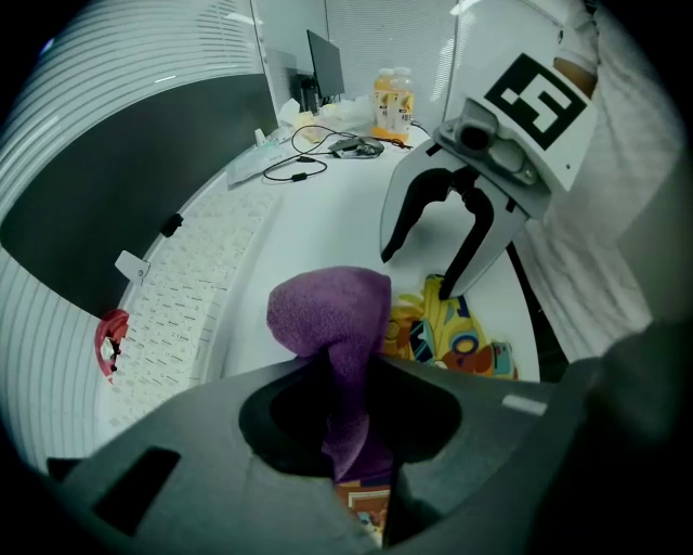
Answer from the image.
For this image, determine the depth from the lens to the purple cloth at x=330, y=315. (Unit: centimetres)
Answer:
9.2 centimetres
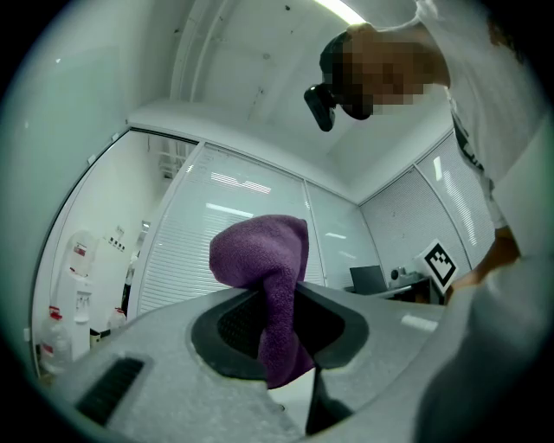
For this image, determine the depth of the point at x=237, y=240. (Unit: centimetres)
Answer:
9.7 centimetres
